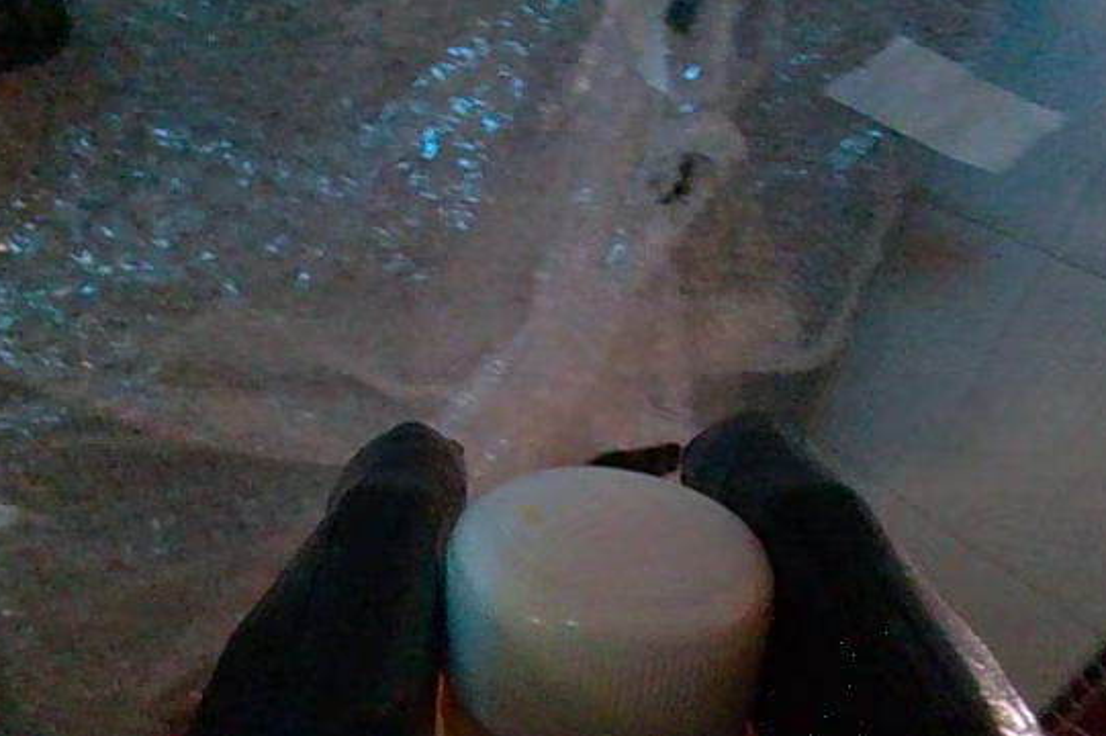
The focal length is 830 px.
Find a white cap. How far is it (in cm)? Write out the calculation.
Position in the image: (610, 595)
Edges: (449, 652), (760, 657)
Span in the image = sqrt((760 - 449)**2 + (657 - 652)**2) = 311 px
Physical span ~ 2.5 cm
Distance from the camera = focal length * physical span / span in the image = 830 * 2.5 / 311 = 6.7 cm
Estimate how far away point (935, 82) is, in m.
0.332
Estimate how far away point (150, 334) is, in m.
0.213
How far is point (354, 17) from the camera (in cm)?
18.8
